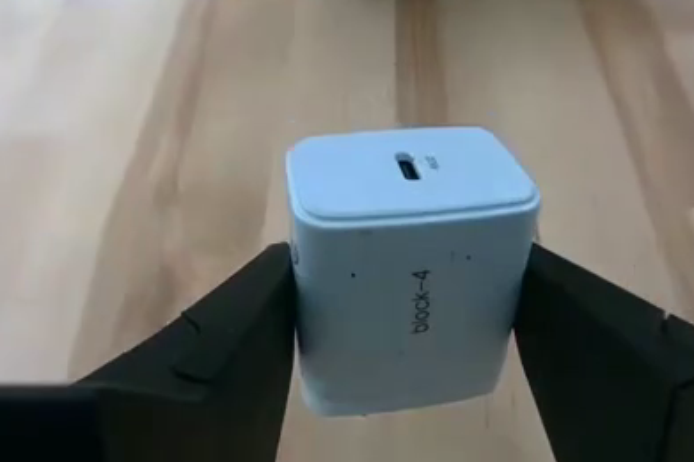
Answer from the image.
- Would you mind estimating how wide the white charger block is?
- 36mm.
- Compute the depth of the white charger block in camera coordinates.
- 84mm.
